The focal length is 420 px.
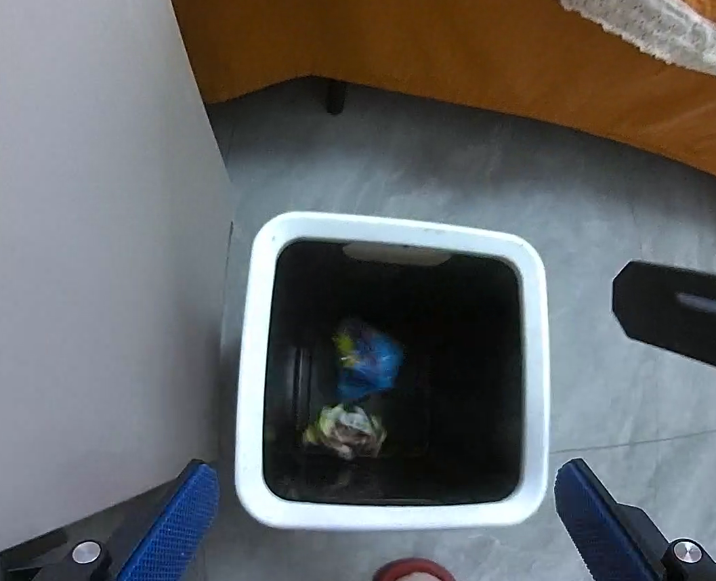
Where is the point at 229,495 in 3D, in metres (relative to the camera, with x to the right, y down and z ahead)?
(-0.178, 0.268, 0.490)

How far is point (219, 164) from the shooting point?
1.425ft

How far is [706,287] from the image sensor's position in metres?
0.062

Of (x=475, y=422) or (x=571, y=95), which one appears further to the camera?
(x=571, y=95)

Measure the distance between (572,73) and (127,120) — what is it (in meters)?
0.514

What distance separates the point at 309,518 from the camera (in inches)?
9.05

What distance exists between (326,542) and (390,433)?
0.595 feet

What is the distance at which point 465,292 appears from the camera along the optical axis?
14.73 inches

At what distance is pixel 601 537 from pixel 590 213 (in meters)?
0.728

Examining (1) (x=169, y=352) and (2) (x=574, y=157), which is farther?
(2) (x=574, y=157)

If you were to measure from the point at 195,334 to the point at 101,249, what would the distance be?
19.7cm

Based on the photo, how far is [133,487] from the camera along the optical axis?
8.55 inches

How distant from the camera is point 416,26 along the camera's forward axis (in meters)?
0.417

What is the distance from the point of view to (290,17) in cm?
40.6

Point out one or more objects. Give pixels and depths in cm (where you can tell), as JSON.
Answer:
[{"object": "blue snack bag", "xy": [368, 364], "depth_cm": 44.9}, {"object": "orange bed", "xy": [585, 36], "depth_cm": 37.3}, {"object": "white square trash bin", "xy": [255, 374], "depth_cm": 25.4}, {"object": "grey cabinet", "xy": [9, 205]}, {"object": "crumpled green-and-white wrapper", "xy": [345, 428], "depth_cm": 45.3}]

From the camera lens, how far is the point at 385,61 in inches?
19.16

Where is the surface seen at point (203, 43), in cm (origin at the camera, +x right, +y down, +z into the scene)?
(-19.2, -31.2, 42.6)
